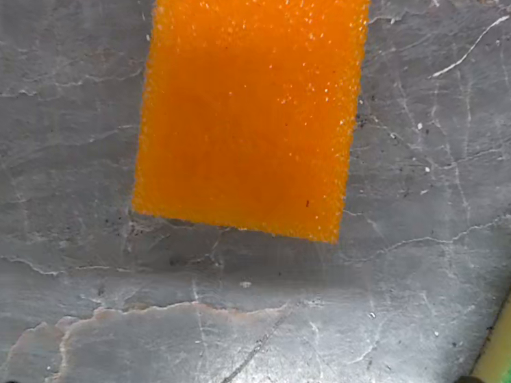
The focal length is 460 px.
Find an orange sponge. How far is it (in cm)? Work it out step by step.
Pixel: (259, 38)
Endpoints: (152, 27), (364, 54)
Apparent size = √((364 − 152)² + (54 − 27)²) = 214 px
Physical size ≈ 6.8 cm
Distance = focal length × physical size ÷ apparent size = 460 × 6.8 ÷ 214 = 14.6 cm
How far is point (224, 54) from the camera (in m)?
0.147
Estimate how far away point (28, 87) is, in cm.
17.1
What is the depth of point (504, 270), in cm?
16.3
